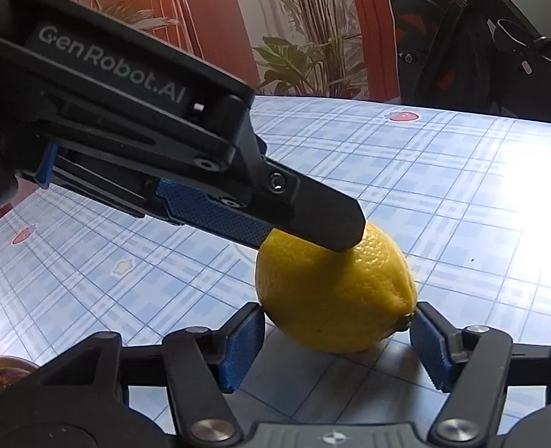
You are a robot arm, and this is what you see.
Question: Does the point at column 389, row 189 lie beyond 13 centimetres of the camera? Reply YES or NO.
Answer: YES

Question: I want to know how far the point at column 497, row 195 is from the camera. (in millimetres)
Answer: Approximately 213 millimetres

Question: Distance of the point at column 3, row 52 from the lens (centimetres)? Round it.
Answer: Approximately 6 centimetres

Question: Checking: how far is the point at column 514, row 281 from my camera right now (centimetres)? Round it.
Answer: Approximately 16 centimetres

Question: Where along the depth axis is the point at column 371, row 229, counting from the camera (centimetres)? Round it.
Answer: Approximately 13 centimetres

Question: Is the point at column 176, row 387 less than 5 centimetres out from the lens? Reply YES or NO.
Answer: NO

